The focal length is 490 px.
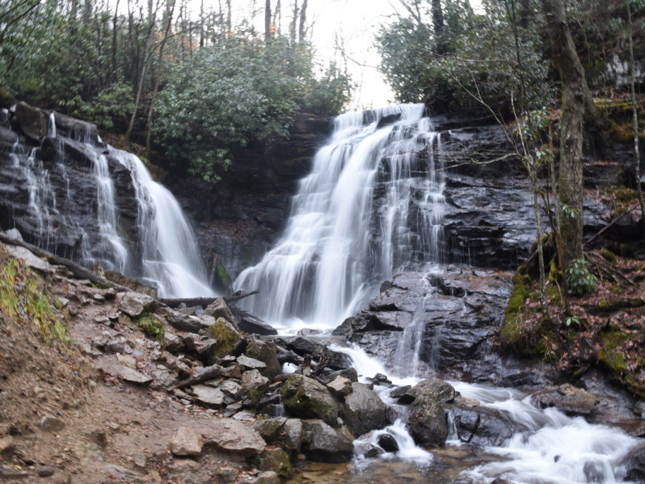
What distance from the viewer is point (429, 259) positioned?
13313 mm

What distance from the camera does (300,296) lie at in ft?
47.2

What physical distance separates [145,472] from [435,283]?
8.17 meters

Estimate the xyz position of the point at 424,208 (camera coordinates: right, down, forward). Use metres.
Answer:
(2.99, -0.98, 14.10)

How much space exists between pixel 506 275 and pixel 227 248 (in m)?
9.58

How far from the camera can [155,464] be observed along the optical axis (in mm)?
4293

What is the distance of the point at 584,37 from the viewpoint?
44.7 ft

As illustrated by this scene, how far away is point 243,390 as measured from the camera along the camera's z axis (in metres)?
6.08

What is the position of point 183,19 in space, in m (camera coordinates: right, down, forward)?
(-6.07, -9.73, 21.45)

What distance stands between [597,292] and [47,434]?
8.84 metres

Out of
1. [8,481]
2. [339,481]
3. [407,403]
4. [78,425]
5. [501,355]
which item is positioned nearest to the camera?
[8,481]

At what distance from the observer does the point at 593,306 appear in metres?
8.49

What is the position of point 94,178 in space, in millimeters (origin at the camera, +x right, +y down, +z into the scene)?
(-6099, -1695, 13203)

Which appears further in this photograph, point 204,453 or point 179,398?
point 179,398

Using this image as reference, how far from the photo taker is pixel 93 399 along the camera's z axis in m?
4.74

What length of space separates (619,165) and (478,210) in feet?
12.5

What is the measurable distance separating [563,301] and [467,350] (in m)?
1.99

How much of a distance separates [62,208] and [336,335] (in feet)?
24.0

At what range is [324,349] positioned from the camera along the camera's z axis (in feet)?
27.6

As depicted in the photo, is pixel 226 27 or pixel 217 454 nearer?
pixel 217 454

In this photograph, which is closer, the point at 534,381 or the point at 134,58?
the point at 534,381

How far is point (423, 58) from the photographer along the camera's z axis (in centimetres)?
1802

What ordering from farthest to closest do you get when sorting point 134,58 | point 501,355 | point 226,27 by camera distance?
point 226,27
point 134,58
point 501,355
